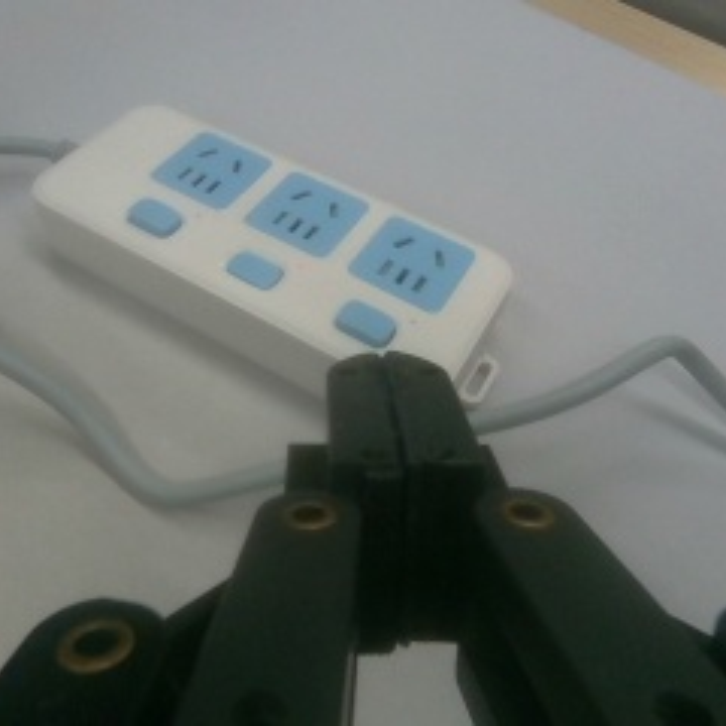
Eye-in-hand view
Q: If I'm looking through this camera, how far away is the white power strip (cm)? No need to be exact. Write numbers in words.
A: Twenty-two centimetres.
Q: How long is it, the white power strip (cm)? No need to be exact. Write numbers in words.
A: Eighteen centimetres.
